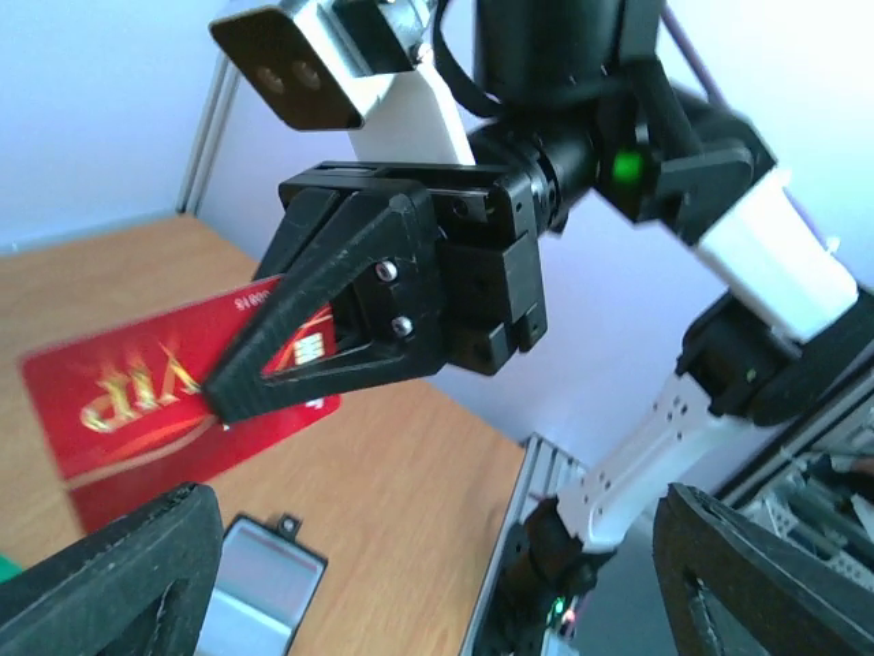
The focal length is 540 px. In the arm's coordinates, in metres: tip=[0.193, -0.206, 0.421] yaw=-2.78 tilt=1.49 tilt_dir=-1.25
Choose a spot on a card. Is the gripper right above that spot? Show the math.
Card: pixel (131, 429)
Spot straight below the gripper: below the image
Offset right in the image ≈ -0.063 m
Offset up in the image ≈ 0.035 m
Image right, in the arm's axes = (cos(yaw), sin(yaw)) = (cos(-2.78), sin(-2.78)) = (-0.935, -0.354)
Image up, in the arm's axes = (-sin(yaw), cos(yaw)) = (0.354, -0.935)
Move = offset right × image right + offset up × image up = -0.063 × (-0.935, -0.354) + 0.035 × (0.354, -0.935) = (0.071, -0.010) m
New position = tip + move = (0.193, -0.206) + (0.071, -0.010) = (0.264, -0.216) m
Distance to move = √(0.071² + (-0.010)²) = 0.072 m
Lined up (within 0.02 m)? 0.072 ≥ 0.02, so no
